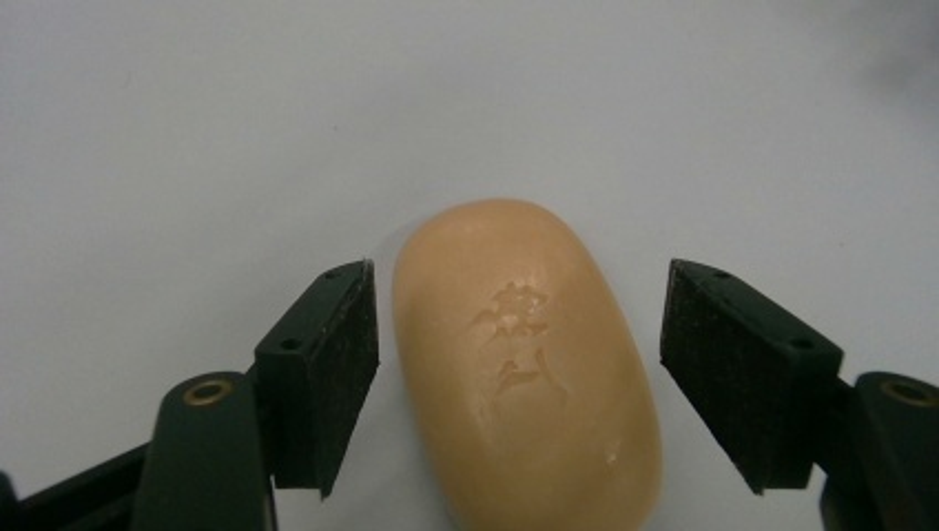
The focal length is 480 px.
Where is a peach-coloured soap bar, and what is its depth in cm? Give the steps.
Pixel: (523, 363)
Edges: (414, 400), (635, 345)
Size in the image = sqrt((635 - 414)**2 + (400 - 345)**2) = 228 px
Physical size ~ 5.5 cm
Distance = focal length * physical size / size in the image = 480 * 5.5 / 228 = 11.6 cm
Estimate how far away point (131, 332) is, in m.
0.137
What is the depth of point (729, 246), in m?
0.154
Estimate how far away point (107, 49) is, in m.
0.180
